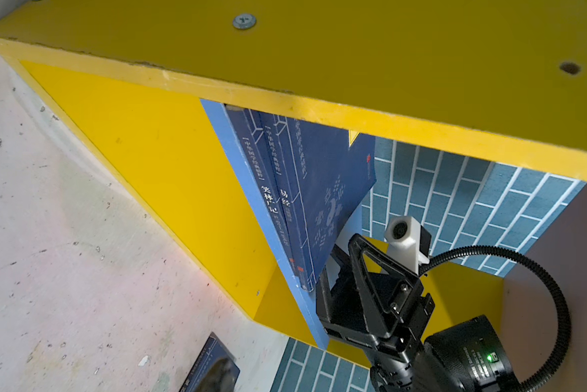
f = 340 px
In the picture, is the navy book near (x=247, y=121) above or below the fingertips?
The navy book near (x=247, y=121) appears above the fingertips in the picture.
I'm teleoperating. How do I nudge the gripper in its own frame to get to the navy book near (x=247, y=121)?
Relative to the gripper's fingertips, the navy book near (x=247, y=121) is positioned 0.035 meters to the left, 0.038 meters up and 0.081 meters forward.
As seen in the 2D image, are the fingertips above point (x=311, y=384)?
Yes.
